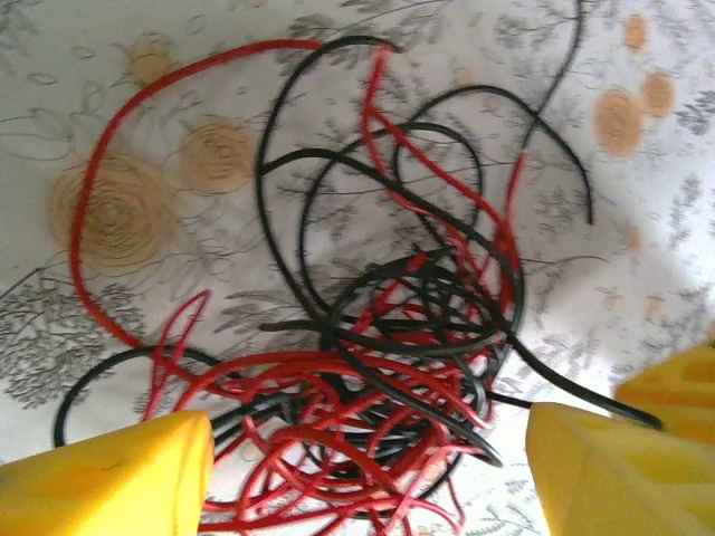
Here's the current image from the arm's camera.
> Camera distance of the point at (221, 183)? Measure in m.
0.16
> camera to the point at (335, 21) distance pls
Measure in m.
0.18
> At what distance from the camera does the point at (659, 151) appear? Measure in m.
0.26
